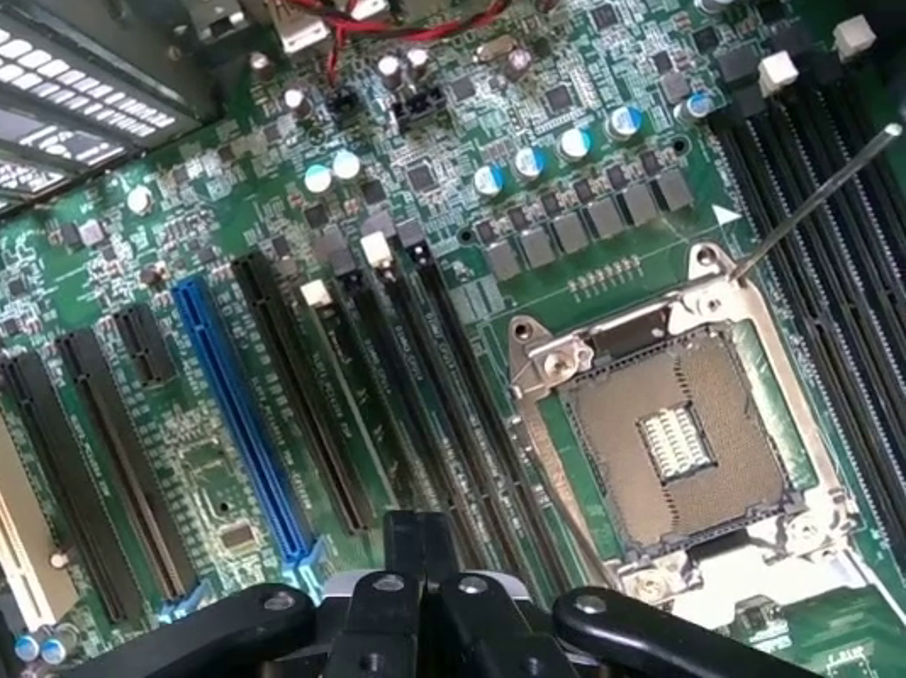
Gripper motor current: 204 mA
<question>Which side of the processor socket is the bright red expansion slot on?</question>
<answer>The brightly coloured slot is blue, not red, and it's left of the socket.</answer>
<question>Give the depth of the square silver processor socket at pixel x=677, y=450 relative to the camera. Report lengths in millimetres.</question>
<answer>196 mm</answer>
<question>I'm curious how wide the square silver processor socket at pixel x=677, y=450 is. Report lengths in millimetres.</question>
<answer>78 mm</answer>
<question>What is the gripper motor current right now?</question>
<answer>The gripper motor current is 204 mA.</answer>
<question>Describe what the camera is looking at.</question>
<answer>The camera is looking down at a green computer motherboard with expansion slots on the left, memory slots, and a processor socket in a metal frame on the right. A red and black cable runs along the top, and a metal panel with ventilation holes is in the upper left. The black gripper reaches in from the bottom edge.</answer>
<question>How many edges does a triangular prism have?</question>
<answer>A triangular prism has nine edges.</answer>
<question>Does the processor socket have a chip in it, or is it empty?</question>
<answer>The processor socket is empty.</answer>
